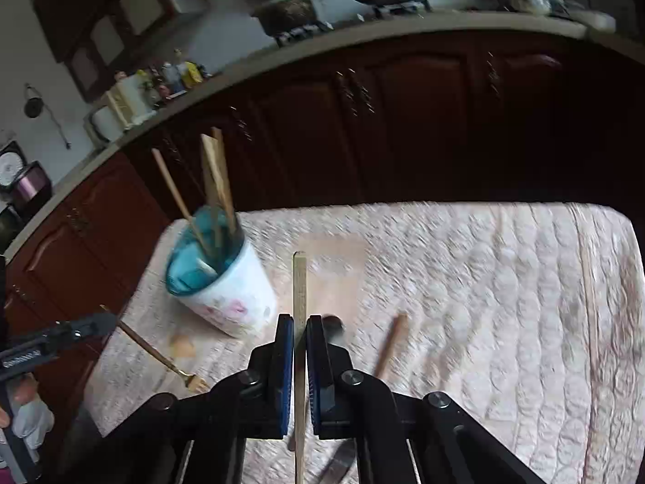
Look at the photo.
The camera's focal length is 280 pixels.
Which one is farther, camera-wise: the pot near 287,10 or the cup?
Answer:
The pot lies farther out.
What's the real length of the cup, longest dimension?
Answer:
Looks like 16.7 cm.
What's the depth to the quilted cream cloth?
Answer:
23.2 cm or so.
